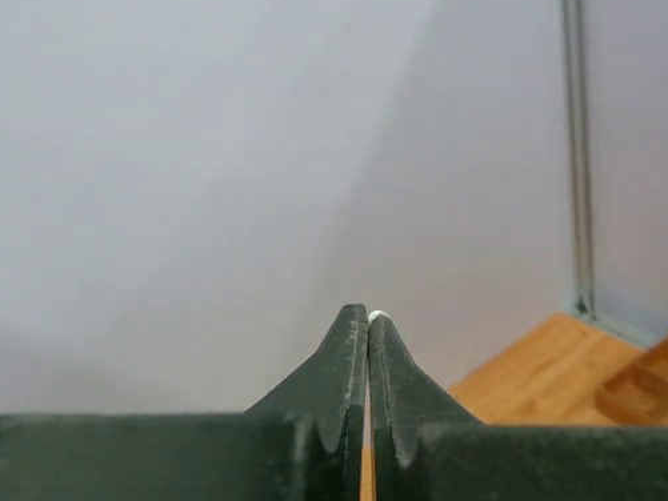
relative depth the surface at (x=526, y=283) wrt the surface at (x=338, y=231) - 26 cm
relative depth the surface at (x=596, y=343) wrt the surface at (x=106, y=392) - 34 cm
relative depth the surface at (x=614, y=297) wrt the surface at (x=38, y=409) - 44 cm
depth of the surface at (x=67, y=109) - 62 cm
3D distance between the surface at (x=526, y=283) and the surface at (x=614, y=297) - 20 cm
